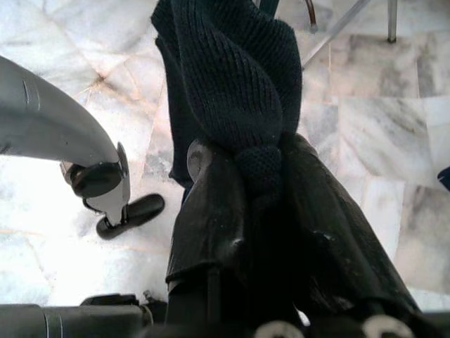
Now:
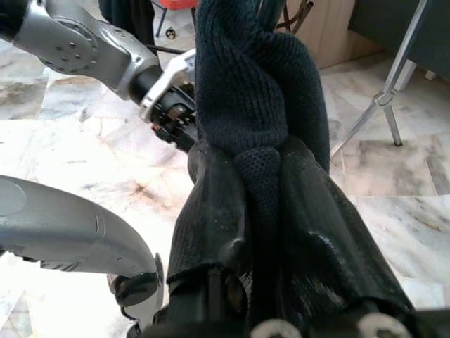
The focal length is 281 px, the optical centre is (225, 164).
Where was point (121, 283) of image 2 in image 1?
[77, 173]
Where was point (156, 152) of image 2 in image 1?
[117, 36]
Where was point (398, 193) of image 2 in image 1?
[381, 95]
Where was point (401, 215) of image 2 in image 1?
[380, 116]
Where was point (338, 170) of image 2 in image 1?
[323, 67]
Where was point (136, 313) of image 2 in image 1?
[100, 205]
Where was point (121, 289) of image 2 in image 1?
[77, 179]
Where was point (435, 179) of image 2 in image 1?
[421, 81]
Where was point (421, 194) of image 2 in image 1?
[404, 96]
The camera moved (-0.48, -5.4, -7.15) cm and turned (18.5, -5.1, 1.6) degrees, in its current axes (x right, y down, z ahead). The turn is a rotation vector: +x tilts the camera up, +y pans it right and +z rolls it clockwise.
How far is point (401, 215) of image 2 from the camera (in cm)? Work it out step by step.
In image 1: (380, 116)
Lens distortion: small
Corrected for the turn = (380, 116) rotated by (-18.5, 5.1, -1.6) degrees = (413, 203)
Parallax in x = 413 - 401 = 12 px
Pixels from centre = 413 - 225 = 188 px
Depth = (focal length * move right - pixels from centre * move ahead) / parallax = (281 * (-0.48) - 188 * (-7.15)) / 12 = (-134.88 - (-1344.2)) / 12 = 1209.32 / 12 = 100.8 cm
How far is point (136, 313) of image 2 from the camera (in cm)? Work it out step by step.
In image 1: (100, 205)
Lens distortion: small
Corrected for the turn = (100, 205) rotated by (-18.5, 5.1, -1.6) degrees = (120, 306)
Parallax in x = 120 - 136 = -16 px
Pixels from centre = 120 - 225 = -105 px
Depth = (focal length * move right - pixels from centre * move ahead) / parallax = (281 * (-0.48) - (-105) * (-7.15)) / (-16) = (-134.88 - 750.75) / (-16) = -885.63 / (-16) = 55.4 cm
